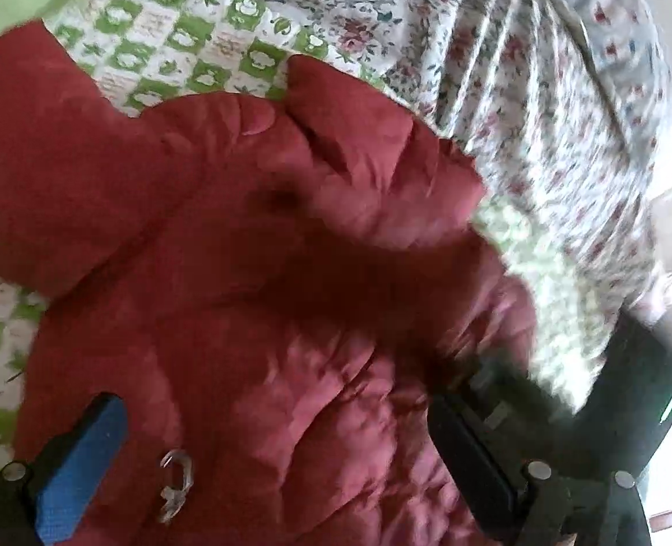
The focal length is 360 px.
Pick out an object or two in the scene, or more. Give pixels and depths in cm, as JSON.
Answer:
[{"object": "floral sheet", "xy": [439, 17], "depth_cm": 30.9}]

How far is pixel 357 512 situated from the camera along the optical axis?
0.188m

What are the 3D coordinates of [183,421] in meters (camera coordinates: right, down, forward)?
(-0.073, 0.073, 0.150)

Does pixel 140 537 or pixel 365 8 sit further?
pixel 365 8

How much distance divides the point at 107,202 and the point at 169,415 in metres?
0.109

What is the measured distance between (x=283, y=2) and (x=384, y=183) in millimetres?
224

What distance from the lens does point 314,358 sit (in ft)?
0.652

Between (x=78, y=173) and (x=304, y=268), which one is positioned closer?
(x=78, y=173)

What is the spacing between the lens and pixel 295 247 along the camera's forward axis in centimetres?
21.7

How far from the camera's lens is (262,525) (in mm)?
149

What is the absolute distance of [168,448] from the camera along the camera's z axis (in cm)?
14.0

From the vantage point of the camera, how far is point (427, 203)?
366 mm

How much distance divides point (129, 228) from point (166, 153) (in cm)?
4.7

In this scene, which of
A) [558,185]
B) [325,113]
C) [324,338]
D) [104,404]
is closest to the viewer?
[104,404]

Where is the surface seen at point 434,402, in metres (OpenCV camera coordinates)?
(0.033, 0.040, 0.105)

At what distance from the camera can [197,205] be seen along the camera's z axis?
0.185m

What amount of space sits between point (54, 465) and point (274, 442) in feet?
0.421

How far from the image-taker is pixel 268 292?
201 millimetres
